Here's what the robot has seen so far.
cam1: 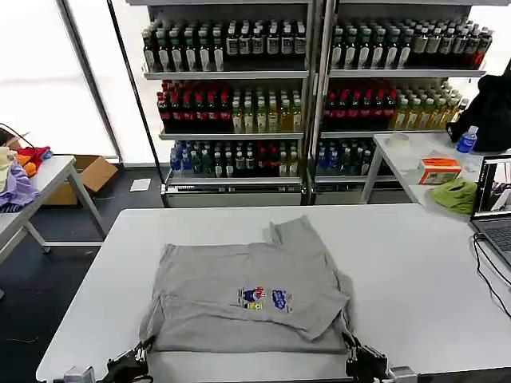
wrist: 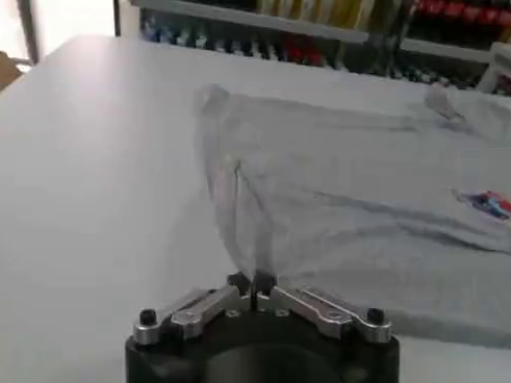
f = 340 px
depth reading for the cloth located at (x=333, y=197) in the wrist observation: 31 cm
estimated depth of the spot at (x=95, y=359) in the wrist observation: 17 cm
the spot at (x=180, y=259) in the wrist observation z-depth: 24 cm
